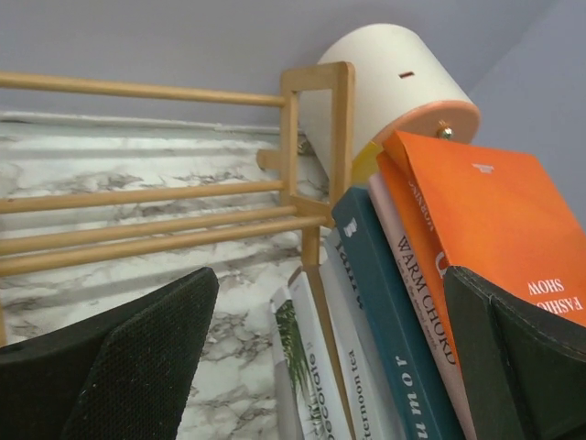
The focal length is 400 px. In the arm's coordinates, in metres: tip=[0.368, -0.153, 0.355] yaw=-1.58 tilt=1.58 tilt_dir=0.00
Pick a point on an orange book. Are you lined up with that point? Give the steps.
Orange book: pixel (506, 229)
Where the gripper would land if lowered vertically: below the picture
Error right in the picture ≈ 0.166 m
Error up in the picture ≈ 0.112 m
Picture right, in the arm's axes = (cos(yaw), sin(yaw)) = (cos(-1.58), sin(-1.58)) = (-0.009, -1.000)
Picture up, in the arm's axes = (-sin(yaw), cos(yaw)) = (1.000, -0.009)
Move = error right * picture right + error up * picture up = 0.166 * (-0.009, -1.000) + 0.112 * (1.000, -0.009) = (0.111, -0.167) m
Target = tip + move = (0.368, -0.153) + (0.111, -0.167) = (0.479, -0.320) m
Distance to move = sqrt(0.111^2 + (-0.167)^2) = 0.201 m
Lined up (within 0.02 m)? 0.201 >= 0.02, so no
